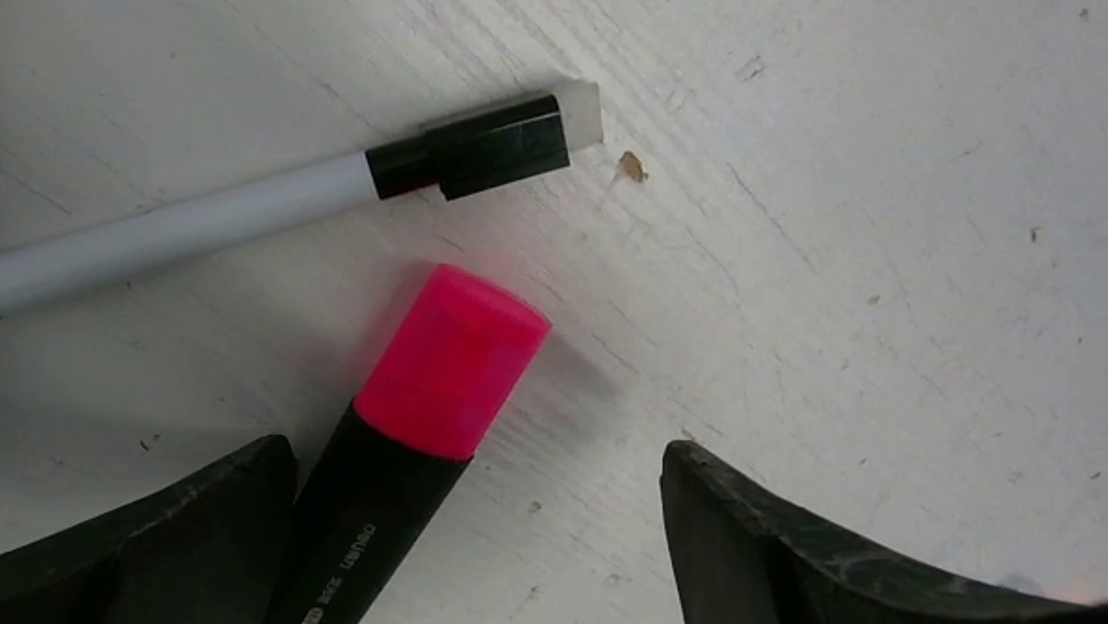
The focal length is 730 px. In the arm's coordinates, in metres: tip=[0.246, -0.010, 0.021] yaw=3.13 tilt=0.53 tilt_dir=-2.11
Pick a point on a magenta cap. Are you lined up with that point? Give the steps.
Magenta cap: pixel (450, 357)
Going straight down, the gripper lands at: (474, 454)
Error right in the picture ≈ -0.005 m
Error up in the picture ≈ 0.024 m
Picture right, in the arm's axes = (cos(yaw), sin(yaw)) = (cos(3.13), sin(3.13)) = (-1.000, 0.012)
Picture up, in the arm's axes = (-sin(yaw), cos(yaw)) = (-0.012, -1.000)
Move = error right × picture right + error up × picture up = -0.005 × (-1.000, 0.012) + 0.024 × (-0.012, -1.000) = (0.005, -0.024) m
Goal = tip + move = (0.246, -0.010) + (0.005, -0.024) = (0.251, -0.034) m
Length of the move = √(0.005² + (-0.024)²) = 0.025 m
Lined up (within 0.02 m)? 0.025 ≥ 0.02, so no
